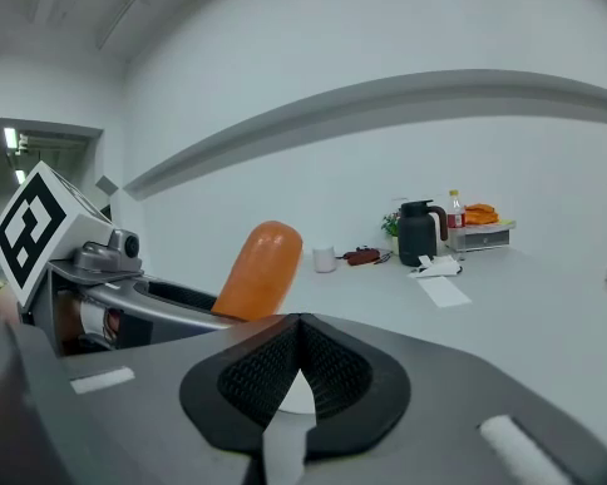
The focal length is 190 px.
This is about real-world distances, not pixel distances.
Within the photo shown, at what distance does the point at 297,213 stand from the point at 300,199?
0.072 metres

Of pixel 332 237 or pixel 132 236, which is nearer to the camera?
pixel 132 236

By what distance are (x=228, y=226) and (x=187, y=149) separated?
563 mm

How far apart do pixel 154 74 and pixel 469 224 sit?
2.369 meters

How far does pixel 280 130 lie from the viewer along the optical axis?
88.4 centimetres

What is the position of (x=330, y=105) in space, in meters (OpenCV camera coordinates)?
(0.130, -0.638, 0.745)

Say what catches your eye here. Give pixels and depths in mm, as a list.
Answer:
- sausage (257,270): 125 mm

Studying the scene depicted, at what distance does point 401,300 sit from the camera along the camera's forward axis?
422 mm

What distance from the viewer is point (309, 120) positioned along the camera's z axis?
32.28 inches

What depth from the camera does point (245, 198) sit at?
1.047 metres

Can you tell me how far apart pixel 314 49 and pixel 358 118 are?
391mm

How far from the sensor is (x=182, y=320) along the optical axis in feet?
0.286

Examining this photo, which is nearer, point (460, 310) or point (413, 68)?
point (460, 310)

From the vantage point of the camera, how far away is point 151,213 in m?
1.461

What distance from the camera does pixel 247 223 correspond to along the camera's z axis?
107.5 cm

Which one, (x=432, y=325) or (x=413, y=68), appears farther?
(x=413, y=68)

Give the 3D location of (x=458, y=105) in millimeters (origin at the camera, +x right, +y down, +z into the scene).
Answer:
(701, -581, 567)

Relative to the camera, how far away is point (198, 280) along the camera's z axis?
4.445ft
